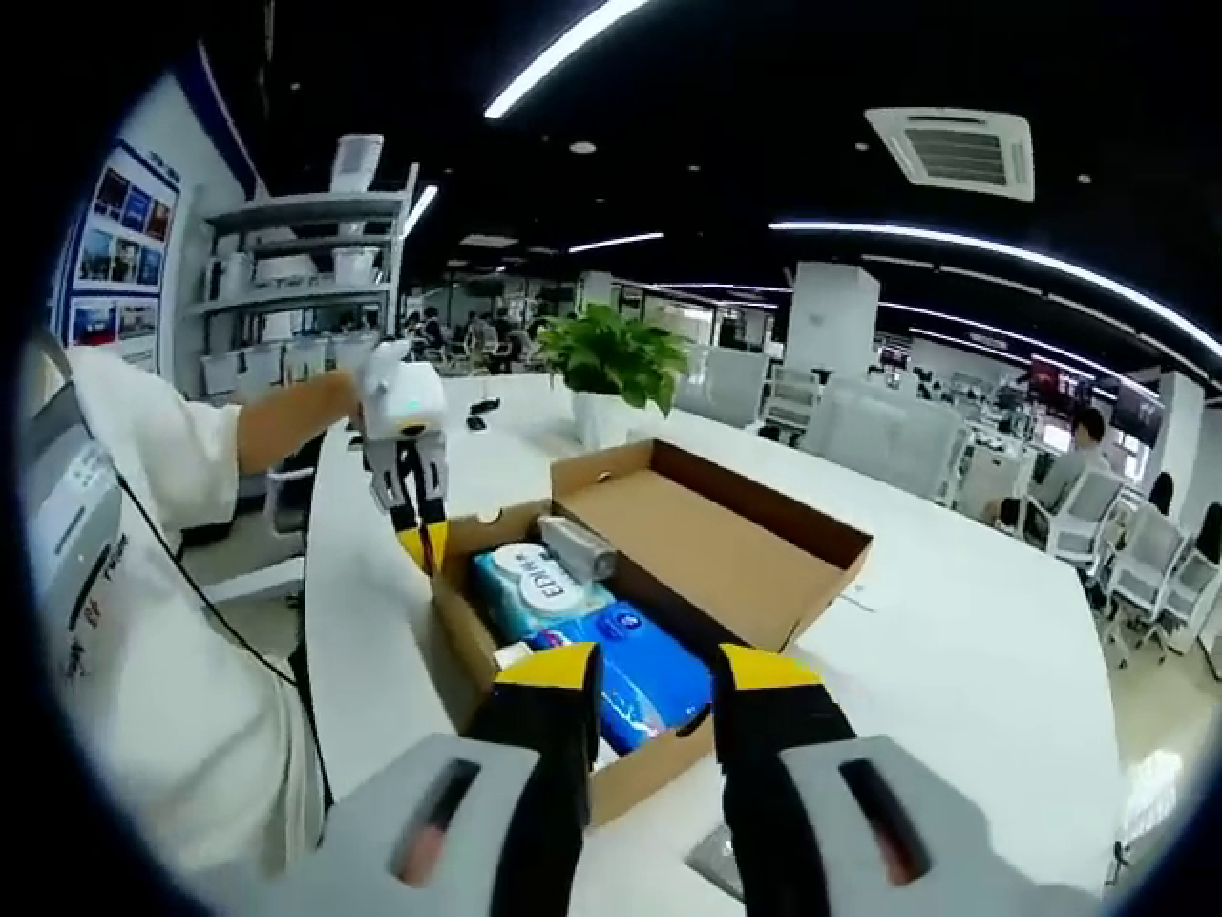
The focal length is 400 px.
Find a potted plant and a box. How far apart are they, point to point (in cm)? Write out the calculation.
Potted plant: at (615, 354), depth ≈ 85.2 cm
Box: at (659, 763), depth ≈ 18.7 cm
Offset in the image plane ≈ 42.1 cm
Depth offset = 85.2 − 18.7 = 66.5 cm
Total distance = √(offset in the image plane² + depth offset²) = √(42.1² + 66.5²) = 78.7 cm
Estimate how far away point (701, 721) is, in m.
0.199
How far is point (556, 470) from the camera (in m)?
0.438
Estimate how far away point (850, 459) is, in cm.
107.6
